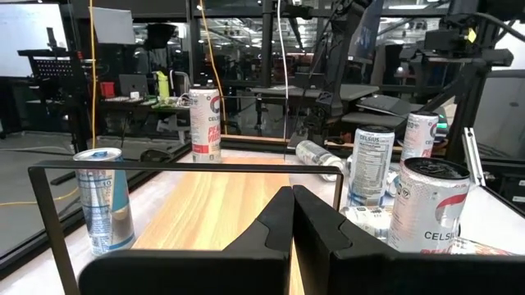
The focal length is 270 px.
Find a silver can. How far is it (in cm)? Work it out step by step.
Location: (374, 136)
Edge pixels: (352, 163), (387, 169)
Span in pixels = √((387 − 352)² + (169 − 163)²) = 36 px
Physical span ≈ 5.2 cm
Distance from the camera = focal length × physical span / span in pixels = 270 × 5.2 / 36 = 39.0 cm
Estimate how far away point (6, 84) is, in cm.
342.9
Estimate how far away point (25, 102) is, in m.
3.478
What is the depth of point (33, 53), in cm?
209.5
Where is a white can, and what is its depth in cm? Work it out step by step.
Location: (205, 103)
Edge pixels: (190, 125), (219, 124)
Span in pixels = √((219 − 190)² + (125 − 124)²) = 29 px
Physical span ≈ 5.6 cm
Distance from the camera = focal length × physical span / span in pixels = 270 × 5.6 / 29 = 52.1 cm
